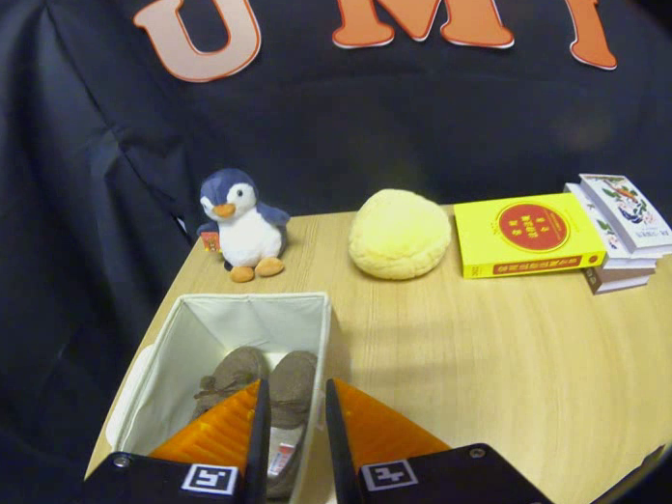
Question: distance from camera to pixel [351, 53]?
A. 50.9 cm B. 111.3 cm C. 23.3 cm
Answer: A

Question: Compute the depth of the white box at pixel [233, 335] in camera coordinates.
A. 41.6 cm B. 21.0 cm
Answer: A

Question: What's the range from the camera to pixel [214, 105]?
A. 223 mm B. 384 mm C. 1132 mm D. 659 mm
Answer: D

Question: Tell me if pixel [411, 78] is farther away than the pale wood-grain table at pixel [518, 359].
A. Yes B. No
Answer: A

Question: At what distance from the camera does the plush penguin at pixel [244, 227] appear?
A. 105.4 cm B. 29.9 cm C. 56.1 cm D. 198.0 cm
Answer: C

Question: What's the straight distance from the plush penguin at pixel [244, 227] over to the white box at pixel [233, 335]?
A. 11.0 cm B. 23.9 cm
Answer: B

